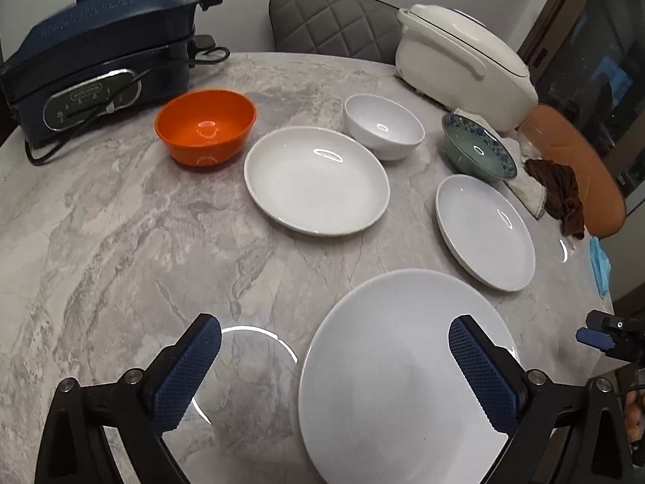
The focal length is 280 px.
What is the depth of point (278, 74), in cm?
43.1
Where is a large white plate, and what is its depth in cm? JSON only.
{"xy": [406, 391], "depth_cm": 20.4}
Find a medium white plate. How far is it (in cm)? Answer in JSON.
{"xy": [485, 230], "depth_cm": 33.7}
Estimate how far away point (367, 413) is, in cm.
18.5
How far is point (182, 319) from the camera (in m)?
0.191
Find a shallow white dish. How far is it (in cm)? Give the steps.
Pixel: (315, 179)
Opposite edges: (244, 161), (388, 202)
Apparent span = sqrt((388 - 244)^2 + (202 - 161)^2) = 150 px
Physical span ≈ 15.0 cm
Distance = focal length * physical span / apparent span = 280 * 15.0 / 150 = 28.0 cm
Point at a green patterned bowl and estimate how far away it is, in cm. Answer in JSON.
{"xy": [478, 152], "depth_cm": 42.2}
